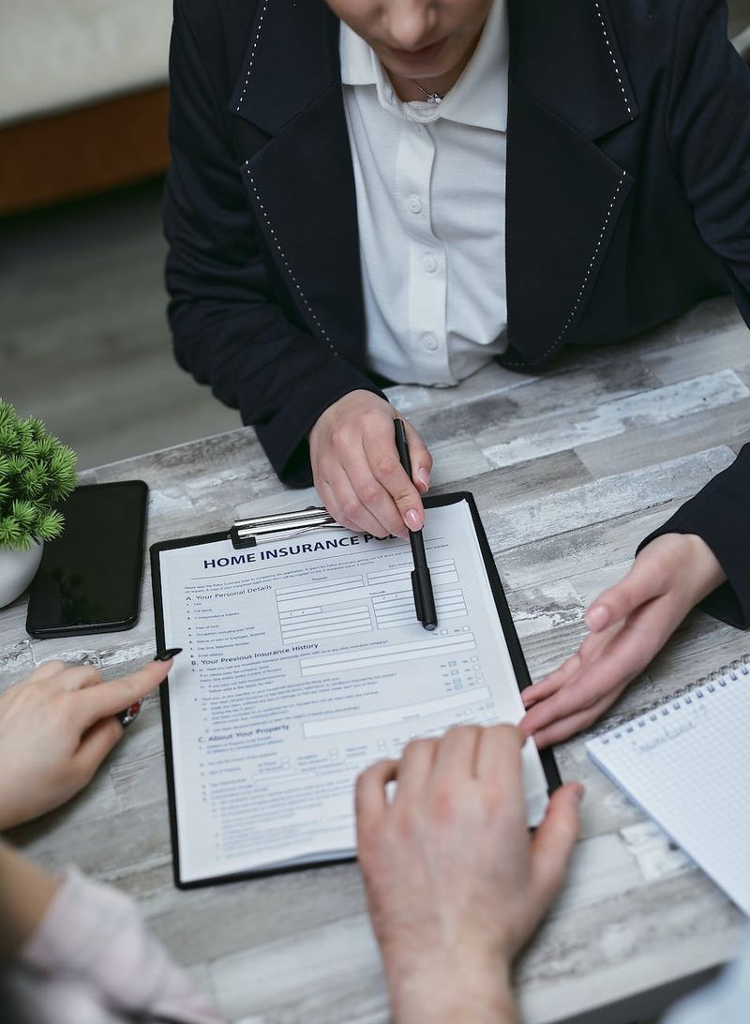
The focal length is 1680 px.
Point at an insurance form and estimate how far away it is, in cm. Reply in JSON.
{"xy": [318, 685], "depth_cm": 104.2}
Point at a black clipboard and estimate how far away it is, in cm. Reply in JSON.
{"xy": [300, 524], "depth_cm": 114.5}
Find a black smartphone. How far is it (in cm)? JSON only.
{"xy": [91, 564], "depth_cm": 114.8}
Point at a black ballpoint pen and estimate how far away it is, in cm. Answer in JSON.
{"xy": [416, 549], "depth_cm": 109.2}
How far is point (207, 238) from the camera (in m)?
1.305
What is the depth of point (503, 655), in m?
1.048
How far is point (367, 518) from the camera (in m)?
1.120
